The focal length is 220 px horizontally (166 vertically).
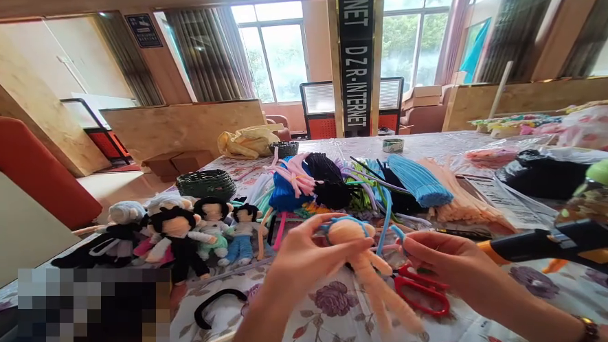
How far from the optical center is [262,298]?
0.162 meters

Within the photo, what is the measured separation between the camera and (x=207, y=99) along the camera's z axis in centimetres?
276.3

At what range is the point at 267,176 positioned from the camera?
639 millimetres

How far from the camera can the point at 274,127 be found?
1.039 meters

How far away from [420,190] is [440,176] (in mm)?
139

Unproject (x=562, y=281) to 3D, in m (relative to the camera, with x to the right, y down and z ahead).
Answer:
(0.322, 0.182, 0.221)

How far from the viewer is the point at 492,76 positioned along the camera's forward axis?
2.107 meters

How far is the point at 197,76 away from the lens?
8.439 ft

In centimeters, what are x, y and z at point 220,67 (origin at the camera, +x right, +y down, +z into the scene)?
(-84.9, -142.4, 257.0)

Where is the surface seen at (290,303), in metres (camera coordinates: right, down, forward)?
(-0.011, 0.143, 0.166)

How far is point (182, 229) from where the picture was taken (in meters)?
0.330

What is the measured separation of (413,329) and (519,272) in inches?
8.42

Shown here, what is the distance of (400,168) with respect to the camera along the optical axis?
0.524 m

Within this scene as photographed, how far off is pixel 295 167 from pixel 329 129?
101.37 inches

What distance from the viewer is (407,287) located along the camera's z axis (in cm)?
24.4

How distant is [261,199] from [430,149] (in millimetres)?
744
